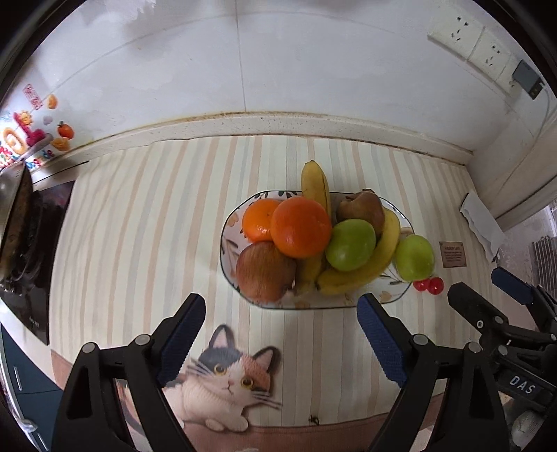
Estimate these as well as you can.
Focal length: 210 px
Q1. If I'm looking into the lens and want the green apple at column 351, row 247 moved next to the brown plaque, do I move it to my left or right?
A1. left

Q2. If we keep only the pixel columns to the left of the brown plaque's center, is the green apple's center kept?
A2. yes

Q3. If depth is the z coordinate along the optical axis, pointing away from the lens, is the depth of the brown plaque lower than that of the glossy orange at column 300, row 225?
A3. no

